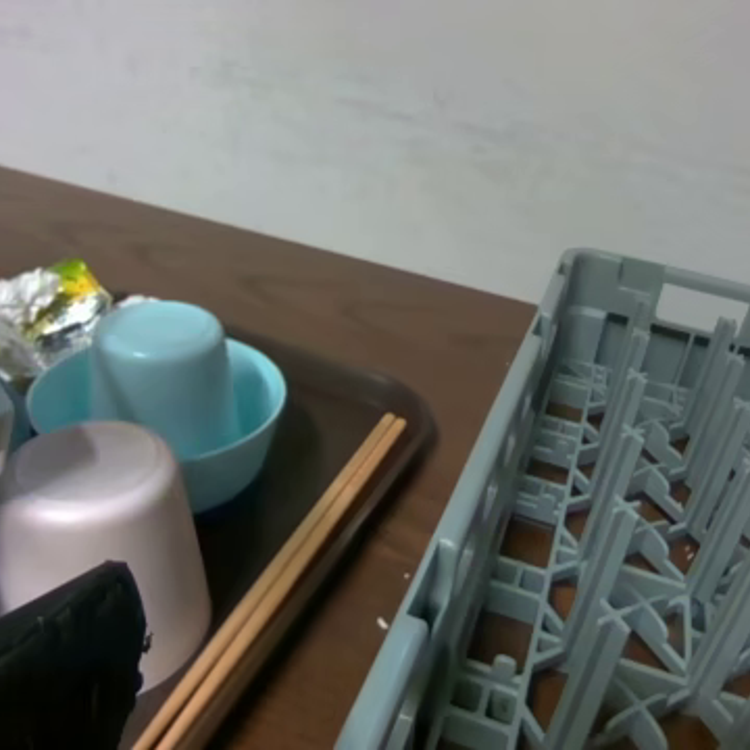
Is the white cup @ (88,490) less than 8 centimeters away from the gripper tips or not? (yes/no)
no
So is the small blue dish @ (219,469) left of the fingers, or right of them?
left
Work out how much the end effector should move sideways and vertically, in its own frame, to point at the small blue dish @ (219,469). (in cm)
left: 11.2 centimeters / down: 9.9 centimeters
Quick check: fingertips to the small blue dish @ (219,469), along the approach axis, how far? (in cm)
about 19.2 centimeters
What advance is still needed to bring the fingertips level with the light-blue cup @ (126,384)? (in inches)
about 7.5 inches
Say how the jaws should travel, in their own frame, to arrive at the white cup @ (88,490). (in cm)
left: 12.1 centimeters / down: 5.4 centimeters / forward: 11.0 centimeters
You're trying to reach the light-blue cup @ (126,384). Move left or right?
left
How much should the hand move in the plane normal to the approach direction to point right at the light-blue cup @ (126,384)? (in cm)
left: 14.7 centimeters / down: 5.5 centimeters
